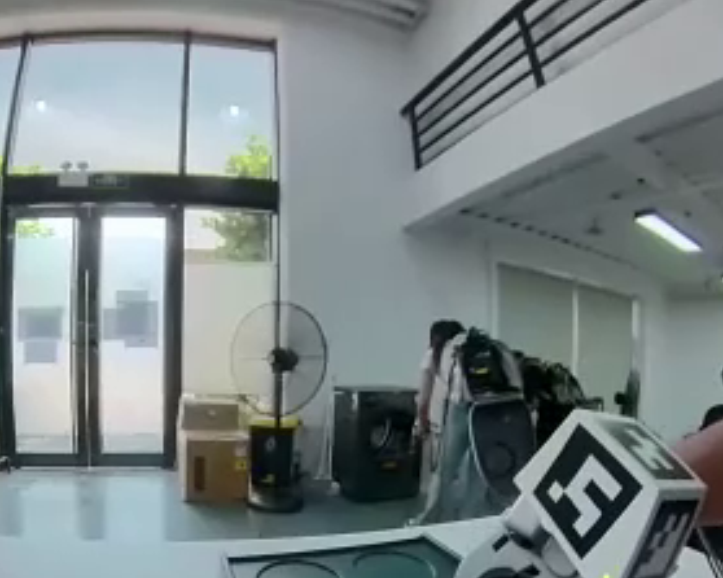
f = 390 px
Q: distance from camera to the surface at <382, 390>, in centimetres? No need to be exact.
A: 319 centimetres
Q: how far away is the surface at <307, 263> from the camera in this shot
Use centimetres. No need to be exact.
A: 377 centimetres
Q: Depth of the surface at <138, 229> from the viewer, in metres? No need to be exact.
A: 3.32 metres
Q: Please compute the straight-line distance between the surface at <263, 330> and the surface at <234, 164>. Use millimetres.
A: 1783 millimetres
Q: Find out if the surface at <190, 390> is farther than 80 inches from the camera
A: yes
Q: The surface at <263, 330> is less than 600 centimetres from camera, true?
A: yes
